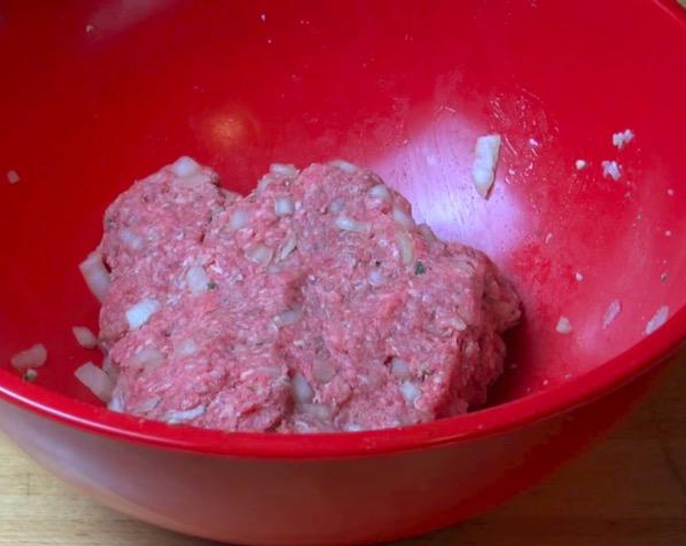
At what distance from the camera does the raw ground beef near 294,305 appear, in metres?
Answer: 0.556
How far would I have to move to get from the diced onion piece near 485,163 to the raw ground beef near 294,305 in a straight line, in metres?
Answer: 0.108
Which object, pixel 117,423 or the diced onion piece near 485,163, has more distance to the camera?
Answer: diced onion piece near 485,163
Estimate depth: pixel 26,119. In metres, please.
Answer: 0.586
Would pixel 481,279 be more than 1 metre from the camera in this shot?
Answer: no
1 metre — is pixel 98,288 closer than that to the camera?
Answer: yes
